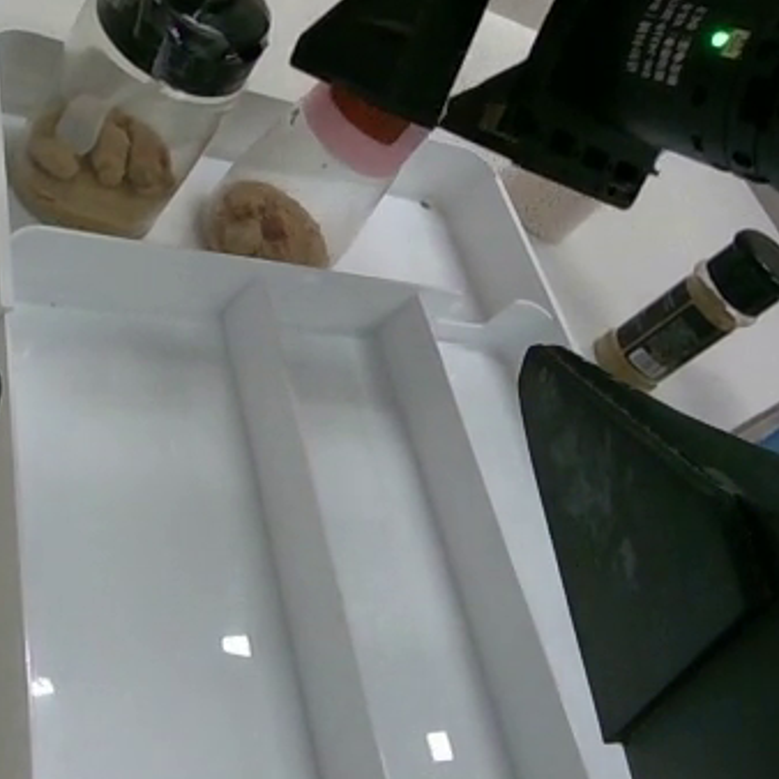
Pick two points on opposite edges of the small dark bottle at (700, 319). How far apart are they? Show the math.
Physical span ≈ 3.5 cm
Opposite edges: (677, 284), (715, 342)
Span in pixels = √((715 − 677)² + (342 − 284)²) = 69 px
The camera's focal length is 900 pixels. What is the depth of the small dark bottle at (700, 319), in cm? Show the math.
Depth = focal length × physical span ÷ span in pixels = 900 × 3.5 ÷ 69 = 45.7 cm
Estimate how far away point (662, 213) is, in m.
0.664
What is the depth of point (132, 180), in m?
0.333
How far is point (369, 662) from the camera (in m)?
0.308
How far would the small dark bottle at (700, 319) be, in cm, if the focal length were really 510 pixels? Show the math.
Depth = focal length × physical span ÷ span in pixels = 510 × 3.5 ÷ 69 = 25.9 cm
